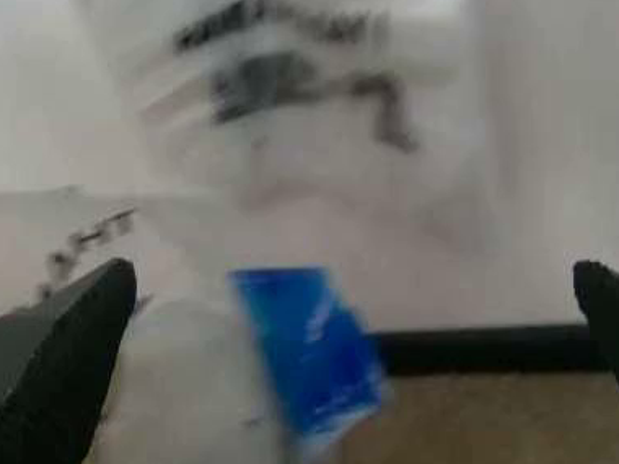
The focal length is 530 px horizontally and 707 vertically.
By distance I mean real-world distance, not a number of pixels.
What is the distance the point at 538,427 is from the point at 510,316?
0.08m

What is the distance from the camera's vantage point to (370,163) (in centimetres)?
40.0

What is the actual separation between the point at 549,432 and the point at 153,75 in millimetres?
430

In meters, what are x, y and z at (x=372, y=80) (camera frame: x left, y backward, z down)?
(-0.039, -0.338, -0.072)

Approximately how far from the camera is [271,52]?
1.340 feet

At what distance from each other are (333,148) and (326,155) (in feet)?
0.04

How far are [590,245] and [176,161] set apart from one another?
1.169 ft

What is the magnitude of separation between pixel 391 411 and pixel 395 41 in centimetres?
34.8

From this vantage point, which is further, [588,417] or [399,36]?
[588,417]

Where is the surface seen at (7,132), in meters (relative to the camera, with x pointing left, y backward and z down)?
(0.316, -0.544, -0.078)

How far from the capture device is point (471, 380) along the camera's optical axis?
1.813 feet

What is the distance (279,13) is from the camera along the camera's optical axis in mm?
373

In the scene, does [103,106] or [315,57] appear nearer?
[315,57]

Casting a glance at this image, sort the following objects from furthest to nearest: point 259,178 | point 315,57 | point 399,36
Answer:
point 259,178 > point 315,57 > point 399,36

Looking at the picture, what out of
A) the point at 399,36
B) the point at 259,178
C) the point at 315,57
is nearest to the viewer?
the point at 399,36

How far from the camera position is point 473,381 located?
0.55 metres

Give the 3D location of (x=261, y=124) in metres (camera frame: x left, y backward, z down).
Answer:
(0.041, -0.445, -0.067)

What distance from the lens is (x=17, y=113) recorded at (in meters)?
0.52

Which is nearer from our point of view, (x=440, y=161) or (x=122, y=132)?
(x=440, y=161)

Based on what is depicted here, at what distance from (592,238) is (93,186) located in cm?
47.4

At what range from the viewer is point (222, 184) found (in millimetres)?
483

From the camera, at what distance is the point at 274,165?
18.32 inches

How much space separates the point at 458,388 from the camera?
1.815ft
